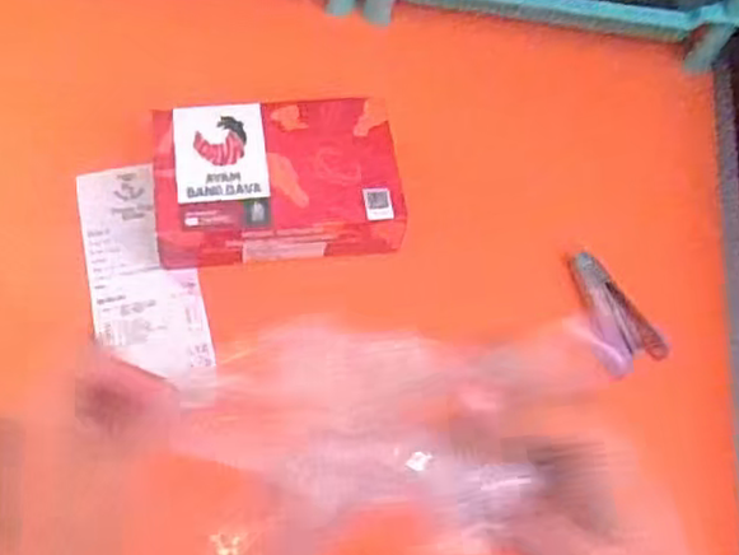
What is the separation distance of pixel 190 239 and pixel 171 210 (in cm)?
2.5

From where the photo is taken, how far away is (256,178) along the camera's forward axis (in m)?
0.62

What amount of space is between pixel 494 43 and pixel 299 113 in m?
0.32

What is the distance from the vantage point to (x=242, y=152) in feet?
2.05

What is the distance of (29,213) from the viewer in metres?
0.77

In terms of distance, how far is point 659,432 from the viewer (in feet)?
2.28

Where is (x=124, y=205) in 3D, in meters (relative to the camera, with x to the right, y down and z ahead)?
(-0.191, -0.056, 0.659)

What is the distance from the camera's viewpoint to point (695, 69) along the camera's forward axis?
2.583ft

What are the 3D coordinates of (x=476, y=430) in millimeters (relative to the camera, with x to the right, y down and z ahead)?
(37, 56, 330)

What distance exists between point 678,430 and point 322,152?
1.099 ft

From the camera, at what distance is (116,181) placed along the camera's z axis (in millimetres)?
663

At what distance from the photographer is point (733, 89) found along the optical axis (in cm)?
75.8

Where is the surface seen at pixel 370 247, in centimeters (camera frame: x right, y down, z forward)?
(-0.1, -2.2, 63.1)

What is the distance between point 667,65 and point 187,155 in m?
0.44

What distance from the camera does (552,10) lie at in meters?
0.76

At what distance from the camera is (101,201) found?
654mm
